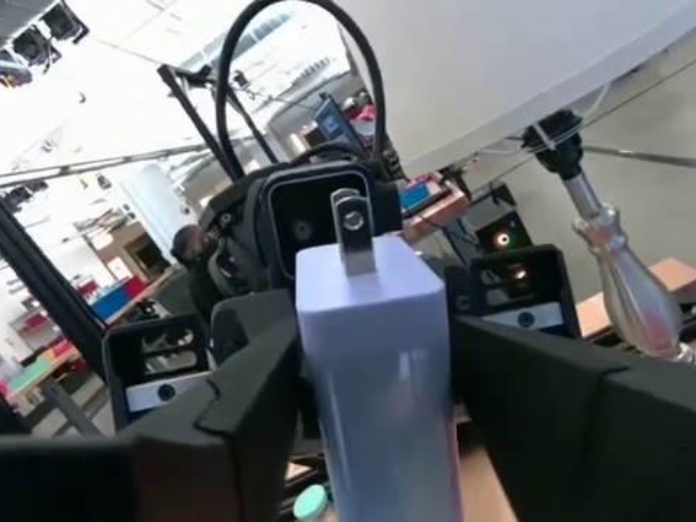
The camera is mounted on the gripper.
Prompt: Tell me the distance from the viewpoint to the point at column 25, row 93.
Options: 8.2 metres | 4.3 metres | 1.2 metres | 2.3 metres
Response: 4.3 metres

Prompt: What is the direct line distance between the point at column 511, row 132 and the point at column 309, row 299?
Options: 0.3 metres | 0.5 metres | 0.8 metres
Response: 0.3 metres

Prompt: The point at column 309, row 299 or the point at column 659, row 99, which one's closer?
Options: the point at column 309, row 299 | the point at column 659, row 99
Response: the point at column 309, row 299

Prompt: Out of the point at column 93, row 129 and the point at column 340, row 363, which is closer in?
Options: the point at column 93, row 129 | the point at column 340, row 363
Response: the point at column 340, row 363

Prompt: quick q: the point at column 170, row 160 farther from cam than the point at column 511, row 132?
Options: Yes | No
Response: Yes

Prompt: How far does the point at column 93, row 129 sit from the point at column 170, row 160?
Options: 0.4 metres | 0.8 metres
Response: 0.8 metres

